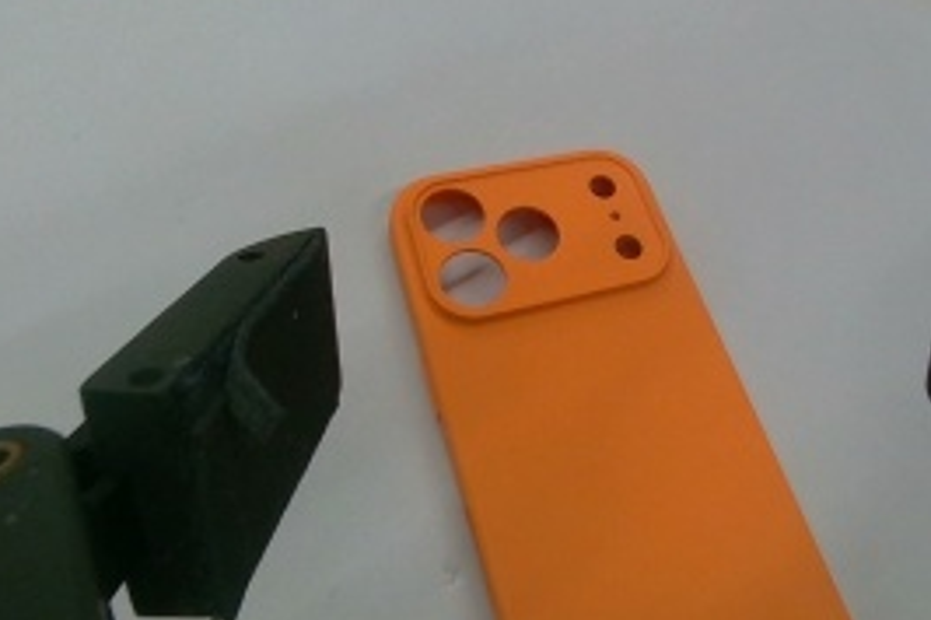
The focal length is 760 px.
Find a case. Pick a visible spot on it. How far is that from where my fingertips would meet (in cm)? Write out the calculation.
Where the fingertips would meet: pixel (625, 306), depth ≈ 11.2 cm
Case: pixel (621, 436), depth ≈ 18.0 cm
Ahead = object depth - fingertip depth = 18.0 - 11.2 = 6.8 cm
Right of the fingertips ≈ 0.6 cm
Down from the fingertips ≈ 3.5 cm
Total distance = √(ahead² + right² + down²) = √(6.8² + 0.6² + 3.5²) = 7.7 cm
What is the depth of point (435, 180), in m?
0.204
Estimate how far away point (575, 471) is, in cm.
17.4
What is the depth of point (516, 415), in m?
0.178
